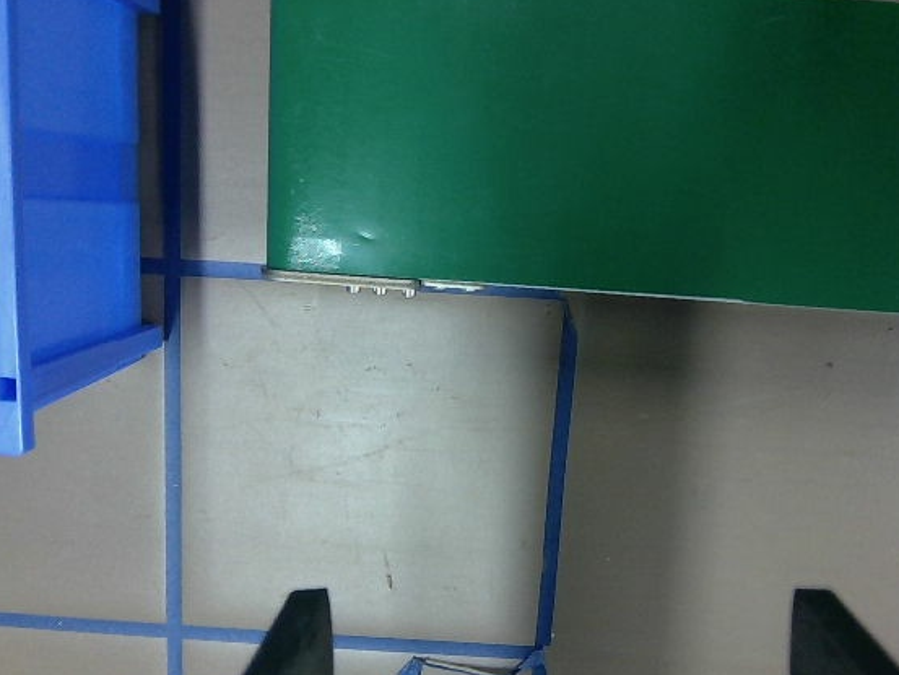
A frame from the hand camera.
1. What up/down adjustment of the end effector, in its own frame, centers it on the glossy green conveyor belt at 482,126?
Up: 13.5 cm
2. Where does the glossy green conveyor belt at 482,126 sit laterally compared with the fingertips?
Left: 2.8 cm
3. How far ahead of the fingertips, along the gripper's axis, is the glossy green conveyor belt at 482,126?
23.0 cm
